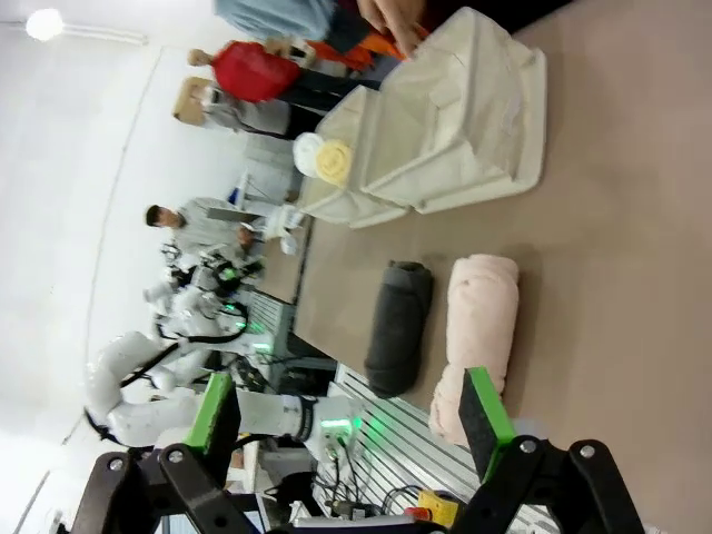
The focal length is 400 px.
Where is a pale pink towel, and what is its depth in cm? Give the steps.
Location: (483, 294)
Endpoints: (446, 345), (509, 355)
Span in the image = √((509 - 446)² + (355 - 345)²) = 64 px
Real span ≈ 7.2 cm
Depth = focal length × real span / span in the image = 400 × 7.2 / 64 = 45.0 cm
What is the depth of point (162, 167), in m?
4.09
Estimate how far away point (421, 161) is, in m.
0.47
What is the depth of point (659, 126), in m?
0.30
